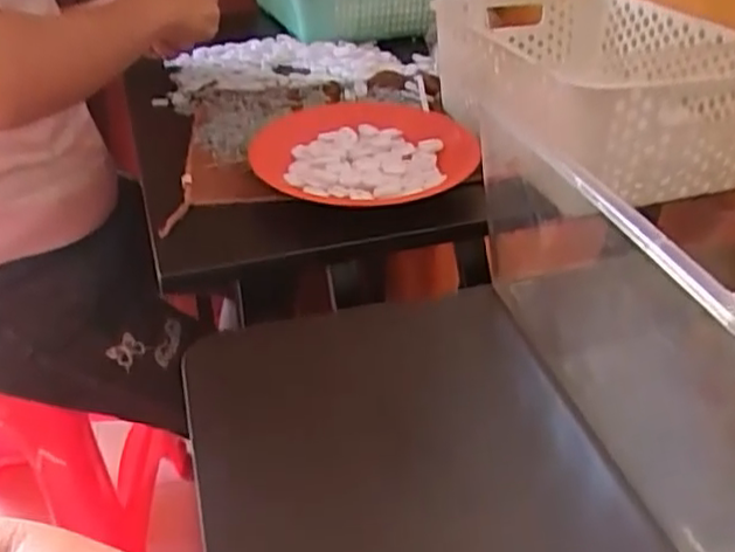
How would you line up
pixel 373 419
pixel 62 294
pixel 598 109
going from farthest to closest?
pixel 62 294 → pixel 598 109 → pixel 373 419

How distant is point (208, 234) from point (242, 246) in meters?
0.03

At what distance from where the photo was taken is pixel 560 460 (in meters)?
0.47

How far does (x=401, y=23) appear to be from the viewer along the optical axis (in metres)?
1.15

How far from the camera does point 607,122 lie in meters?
0.56

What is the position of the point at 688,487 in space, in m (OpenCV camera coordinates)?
(0.126, 0.083, 0.299)

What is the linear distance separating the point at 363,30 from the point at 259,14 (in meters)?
0.17

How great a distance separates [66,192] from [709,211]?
2.107 ft

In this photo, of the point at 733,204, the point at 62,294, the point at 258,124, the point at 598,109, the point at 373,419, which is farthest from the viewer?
the point at 62,294

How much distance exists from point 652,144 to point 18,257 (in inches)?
25.07

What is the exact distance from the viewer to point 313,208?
0.57 meters

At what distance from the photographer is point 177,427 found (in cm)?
84.6

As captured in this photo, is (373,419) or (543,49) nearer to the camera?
(373,419)

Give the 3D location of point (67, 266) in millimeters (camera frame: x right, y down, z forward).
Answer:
(-333, -11, 835)

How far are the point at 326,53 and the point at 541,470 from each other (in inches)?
23.54

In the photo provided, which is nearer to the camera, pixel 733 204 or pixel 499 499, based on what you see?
pixel 499 499

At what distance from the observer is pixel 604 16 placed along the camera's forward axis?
0.86 meters

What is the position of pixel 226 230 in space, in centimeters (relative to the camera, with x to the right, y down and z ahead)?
(-10.6, -3.4, 56.5)

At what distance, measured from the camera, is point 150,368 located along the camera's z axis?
80.3 cm

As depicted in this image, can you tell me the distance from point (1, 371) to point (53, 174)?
232 mm

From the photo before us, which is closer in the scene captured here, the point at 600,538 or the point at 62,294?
the point at 600,538

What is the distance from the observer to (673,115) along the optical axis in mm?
594

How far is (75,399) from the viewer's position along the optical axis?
33.64 inches
